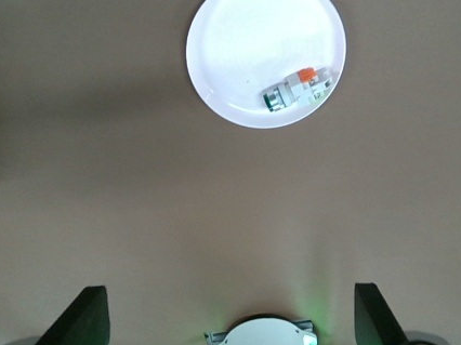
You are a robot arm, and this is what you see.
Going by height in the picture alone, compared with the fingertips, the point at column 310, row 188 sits higher.
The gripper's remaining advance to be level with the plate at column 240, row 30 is 33.8 centimetres.
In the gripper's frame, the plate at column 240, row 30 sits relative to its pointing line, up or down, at 14.8 centimetres up.
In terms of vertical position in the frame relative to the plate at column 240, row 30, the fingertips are further down.
